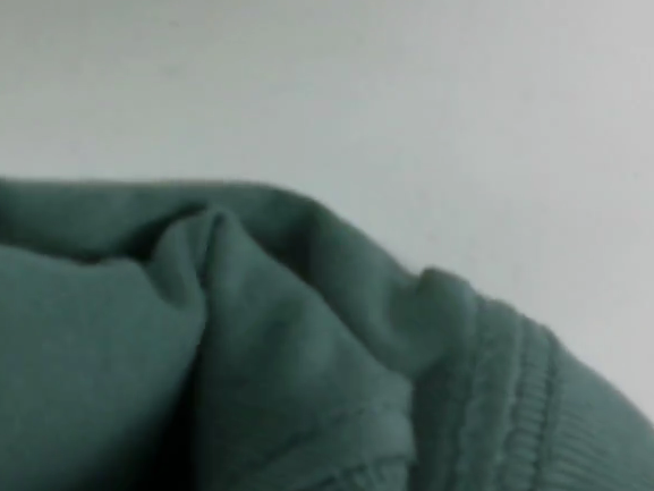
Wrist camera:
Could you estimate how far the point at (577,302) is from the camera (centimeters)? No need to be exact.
12 cm
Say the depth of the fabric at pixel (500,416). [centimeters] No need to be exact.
9 cm
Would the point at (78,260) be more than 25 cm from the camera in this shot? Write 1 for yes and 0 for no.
0
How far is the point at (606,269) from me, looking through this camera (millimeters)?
115 mm
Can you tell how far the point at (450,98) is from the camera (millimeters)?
108 mm
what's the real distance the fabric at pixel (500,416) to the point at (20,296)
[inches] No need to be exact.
2 in
